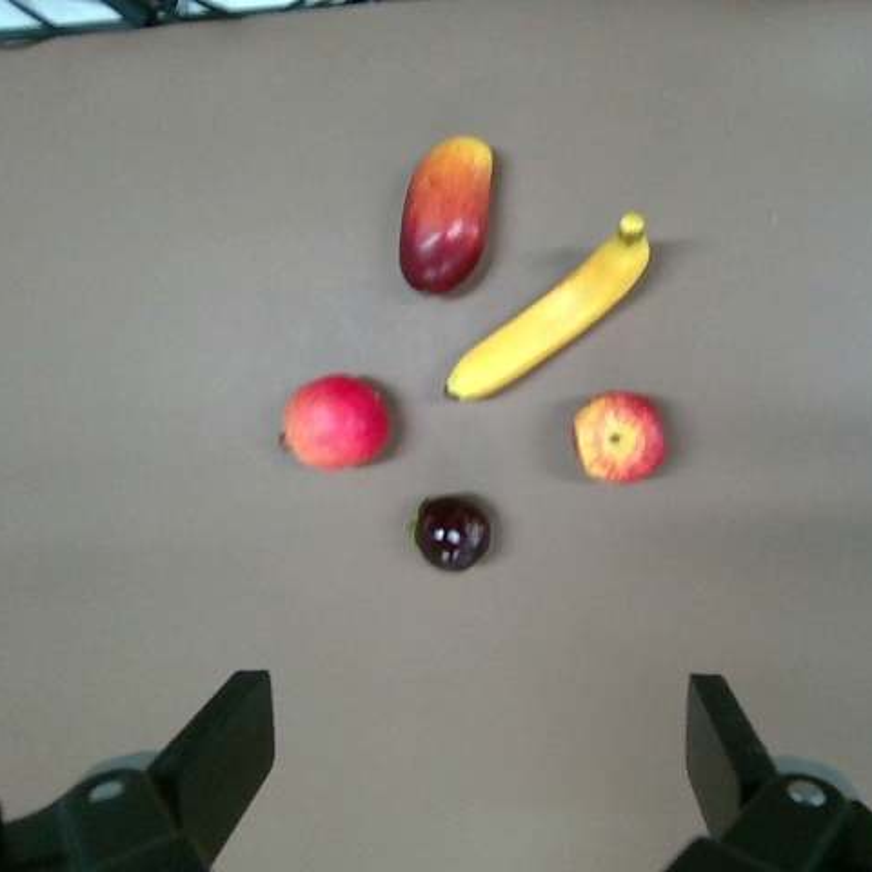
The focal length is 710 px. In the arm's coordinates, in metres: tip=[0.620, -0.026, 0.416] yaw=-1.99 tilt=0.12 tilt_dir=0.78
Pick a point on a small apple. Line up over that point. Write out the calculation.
Small apple: at (620, 444)
Where the gripper would land: (567, 495)
Gap right in the image ~ 0.042 m
Gap up in the image ~ 0.044 m
Image right, in the arm's axes = (cos(yaw), sin(yaw)) = (cos(-1.99), sin(-1.99)) = (-0.407, -0.913)
Image up, in the arm's axes = (-sin(yaw), cos(yaw)) = (0.913, -0.407)
Move = gap right * image right + gap up * image up = 0.042 * (-0.407, -0.913) + 0.044 * (0.913, -0.407) = (0.023, -0.056) m
New position = tip + move = (0.620, -0.026) + (0.023, -0.056) = (0.643, -0.082) m
Length of the move = sqrt(0.023**2 + (-0.056)**2) = 0.061 m
Lined up to begin with (within 0.02 m)? 0.061 >= 0.02, so no
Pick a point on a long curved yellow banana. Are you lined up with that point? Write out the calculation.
Long curved yellow banana: at (524, 344)
Where the gripper would land: (567, 495)
Gap right in the image ~ -0.029 m
Gap up in the image ~ 0.119 m
Image right, in the arm's axes = (cos(yaw), sin(yaw)) = (cos(-1.99), sin(-1.99)) = (-0.407, -0.913)
Image up, in the arm's axes = (-sin(yaw), cos(yaw)) = (0.913, -0.407)
Move = gap right * image right + gap up * image up = -0.029 * (-0.407, -0.913) + 0.119 * (0.913, -0.407) = (0.120, -0.022) m
New position = tip + move = (0.620, -0.026) + (0.120, -0.022) = (0.740, -0.048) m
Length of the move = sqrt(0.120**2 + (-0.022)**2) = 0.122 m
Lined up (within 0.02 m)? 0.122 >= 0.02, so no
